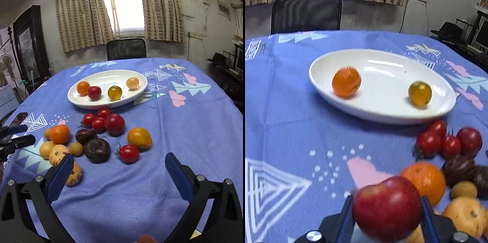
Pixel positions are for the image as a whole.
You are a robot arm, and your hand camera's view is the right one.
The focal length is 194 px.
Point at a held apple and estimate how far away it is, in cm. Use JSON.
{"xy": [386, 208], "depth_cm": 9.7}
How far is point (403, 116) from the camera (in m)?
0.225
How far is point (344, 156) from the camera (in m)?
0.210
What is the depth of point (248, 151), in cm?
17.7
